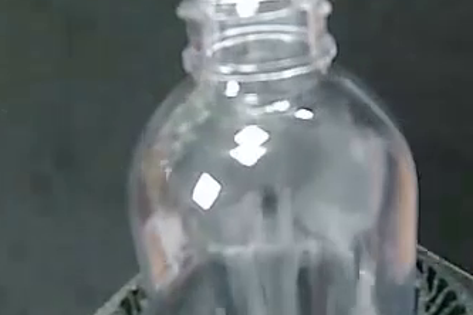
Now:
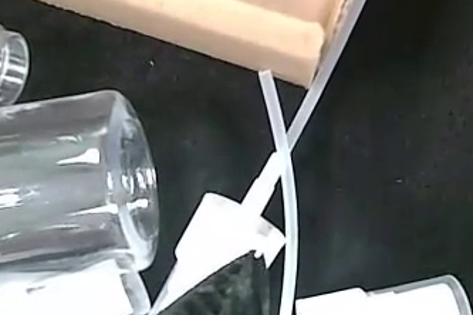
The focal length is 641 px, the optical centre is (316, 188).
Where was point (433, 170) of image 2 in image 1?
out of view
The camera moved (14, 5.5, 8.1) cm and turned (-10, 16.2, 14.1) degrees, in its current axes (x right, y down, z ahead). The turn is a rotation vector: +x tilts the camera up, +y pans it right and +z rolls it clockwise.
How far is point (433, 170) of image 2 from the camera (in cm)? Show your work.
Same point in image 1: out of view, so can't triangulate
Estimated depth ≈ 17.2 cm
